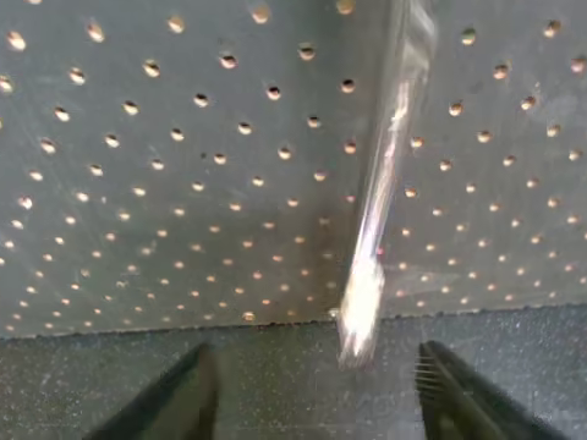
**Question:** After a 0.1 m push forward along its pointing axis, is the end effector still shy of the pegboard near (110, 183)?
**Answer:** no

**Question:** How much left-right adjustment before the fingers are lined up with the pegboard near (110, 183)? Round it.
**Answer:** 9 cm to the left

